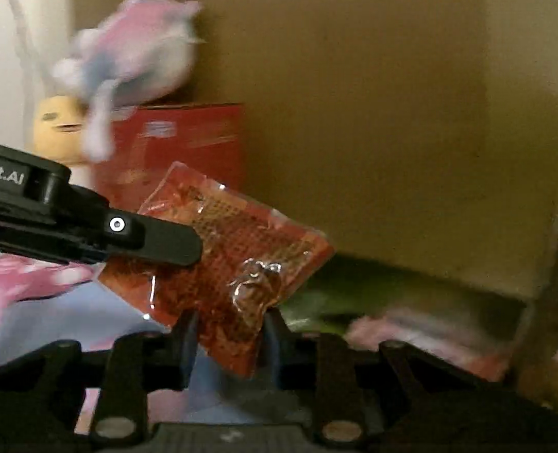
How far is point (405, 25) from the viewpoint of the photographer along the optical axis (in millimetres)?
334

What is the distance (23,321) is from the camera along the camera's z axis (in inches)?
12.91

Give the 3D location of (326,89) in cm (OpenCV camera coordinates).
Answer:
(5.4, -14.8, 40.1)

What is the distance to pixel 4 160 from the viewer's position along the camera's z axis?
0.321 ft

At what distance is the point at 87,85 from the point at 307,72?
0.848 feet

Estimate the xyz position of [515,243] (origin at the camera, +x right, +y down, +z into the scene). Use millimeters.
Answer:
(258, 18, 360)

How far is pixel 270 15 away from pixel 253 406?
401 mm

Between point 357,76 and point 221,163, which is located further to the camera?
point 221,163

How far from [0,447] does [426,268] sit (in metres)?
0.437

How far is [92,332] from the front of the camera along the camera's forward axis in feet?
1.078

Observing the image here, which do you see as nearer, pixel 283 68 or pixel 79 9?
pixel 283 68

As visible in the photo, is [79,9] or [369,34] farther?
[79,9]

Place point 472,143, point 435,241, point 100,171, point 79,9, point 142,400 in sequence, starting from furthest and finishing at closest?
point 79,9
point 100,171
point 435,241
point 472,143
point 142,400

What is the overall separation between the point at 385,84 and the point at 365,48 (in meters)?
0.043

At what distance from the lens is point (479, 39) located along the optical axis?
30.3 centimetres

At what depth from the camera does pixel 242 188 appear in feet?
1.624

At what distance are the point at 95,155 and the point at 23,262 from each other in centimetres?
20.0

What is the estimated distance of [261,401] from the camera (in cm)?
25.3

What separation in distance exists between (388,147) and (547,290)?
0.237 m

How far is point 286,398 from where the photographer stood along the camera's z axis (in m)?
0.243

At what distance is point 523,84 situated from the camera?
0.969 ft

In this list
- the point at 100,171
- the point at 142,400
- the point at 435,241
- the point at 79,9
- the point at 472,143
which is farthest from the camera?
the point at 79,9

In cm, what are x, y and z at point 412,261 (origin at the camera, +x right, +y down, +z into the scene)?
(15.5, 4.0, 42.6)
